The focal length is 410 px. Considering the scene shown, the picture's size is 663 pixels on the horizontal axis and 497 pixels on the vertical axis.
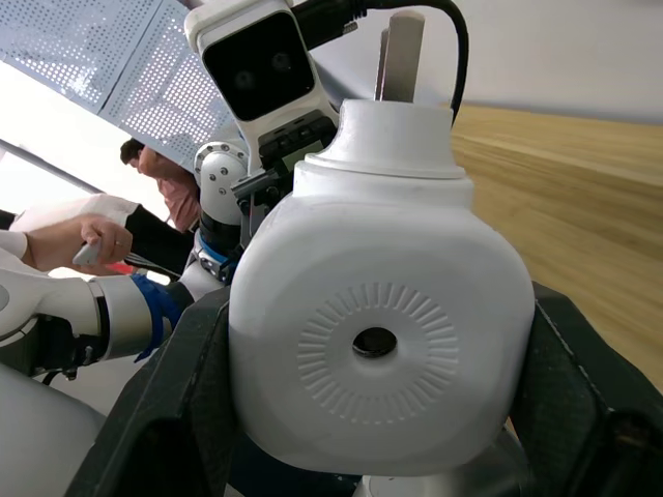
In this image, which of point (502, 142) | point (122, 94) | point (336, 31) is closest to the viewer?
point (336, 31)

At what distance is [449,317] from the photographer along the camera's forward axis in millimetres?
71

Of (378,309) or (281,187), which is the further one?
(281,187)

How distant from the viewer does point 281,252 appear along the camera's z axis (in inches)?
2.78

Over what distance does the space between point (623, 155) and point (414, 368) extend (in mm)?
417

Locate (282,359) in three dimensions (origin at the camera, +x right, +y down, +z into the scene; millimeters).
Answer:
(-9, 20, 74)

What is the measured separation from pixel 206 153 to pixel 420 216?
0.870ft

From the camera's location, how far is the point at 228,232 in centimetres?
33.5

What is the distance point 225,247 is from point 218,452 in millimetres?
286

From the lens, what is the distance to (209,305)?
0.083 m

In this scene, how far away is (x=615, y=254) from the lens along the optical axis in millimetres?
344

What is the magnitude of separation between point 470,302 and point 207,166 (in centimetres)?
26.8

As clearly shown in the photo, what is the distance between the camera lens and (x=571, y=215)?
1.306 feet

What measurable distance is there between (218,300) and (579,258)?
381 mm

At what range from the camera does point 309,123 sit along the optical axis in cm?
18.5

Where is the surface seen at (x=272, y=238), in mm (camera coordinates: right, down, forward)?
(-10, -2, 72)

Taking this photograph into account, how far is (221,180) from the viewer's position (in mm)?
305

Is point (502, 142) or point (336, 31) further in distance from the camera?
point (502, 142)

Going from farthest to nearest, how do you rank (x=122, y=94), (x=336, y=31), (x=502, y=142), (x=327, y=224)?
(x=122, y=94), (x=502, y=142), (x=336, y=31), (x=327, y=224)

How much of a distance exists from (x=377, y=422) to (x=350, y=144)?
0.054 metres

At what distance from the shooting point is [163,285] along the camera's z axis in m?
0.352

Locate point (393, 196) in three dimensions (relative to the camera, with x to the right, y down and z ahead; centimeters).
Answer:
(1.1, -0.9, 7.2)

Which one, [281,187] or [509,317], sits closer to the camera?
[509,317]
